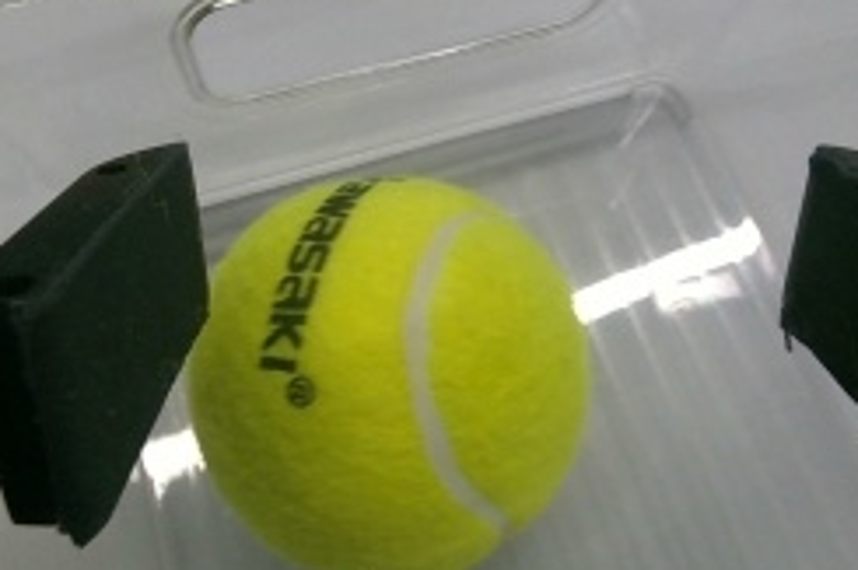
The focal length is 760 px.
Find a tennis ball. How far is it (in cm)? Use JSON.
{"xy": [390, 375], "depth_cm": 10.8}
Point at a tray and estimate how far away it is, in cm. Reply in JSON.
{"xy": [407, 1], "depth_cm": 20.6}
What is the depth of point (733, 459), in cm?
16.5
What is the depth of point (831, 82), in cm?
20.7
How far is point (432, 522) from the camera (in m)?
0.111
